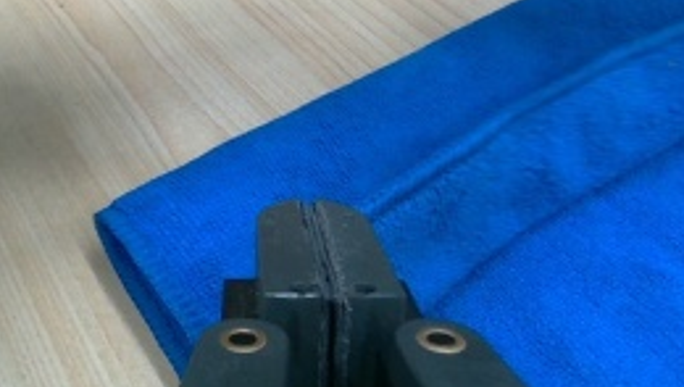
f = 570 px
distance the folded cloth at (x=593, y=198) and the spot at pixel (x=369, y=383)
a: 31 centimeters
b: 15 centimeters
b
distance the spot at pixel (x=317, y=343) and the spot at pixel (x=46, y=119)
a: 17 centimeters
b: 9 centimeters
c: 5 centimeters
a
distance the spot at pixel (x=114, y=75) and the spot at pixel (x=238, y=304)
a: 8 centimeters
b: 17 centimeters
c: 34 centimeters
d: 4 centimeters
b
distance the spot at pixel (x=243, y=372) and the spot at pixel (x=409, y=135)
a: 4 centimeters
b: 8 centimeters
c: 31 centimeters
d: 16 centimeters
d
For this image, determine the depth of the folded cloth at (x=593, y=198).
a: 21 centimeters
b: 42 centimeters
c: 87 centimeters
a
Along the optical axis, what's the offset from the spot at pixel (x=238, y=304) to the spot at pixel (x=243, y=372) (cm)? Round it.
-3 centimeters
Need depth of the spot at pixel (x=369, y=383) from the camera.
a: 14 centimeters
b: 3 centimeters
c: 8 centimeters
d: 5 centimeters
c
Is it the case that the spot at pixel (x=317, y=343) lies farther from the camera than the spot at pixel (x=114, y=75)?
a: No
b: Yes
a
